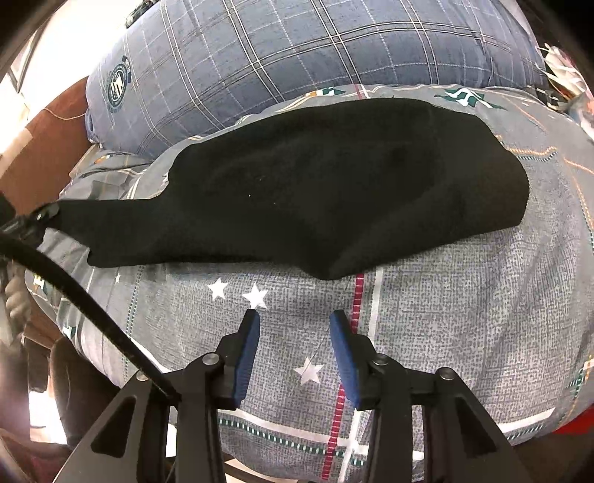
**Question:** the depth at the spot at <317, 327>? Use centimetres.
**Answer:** 13.0 centimetres

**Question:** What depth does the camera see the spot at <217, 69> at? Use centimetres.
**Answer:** 32.3 centimetres

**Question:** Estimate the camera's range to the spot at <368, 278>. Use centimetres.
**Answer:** 12.8 centimetres

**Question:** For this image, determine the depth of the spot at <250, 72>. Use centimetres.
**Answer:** 32.5 centimetres

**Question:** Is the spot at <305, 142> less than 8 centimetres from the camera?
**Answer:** No

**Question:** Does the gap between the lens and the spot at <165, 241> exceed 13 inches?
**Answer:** No

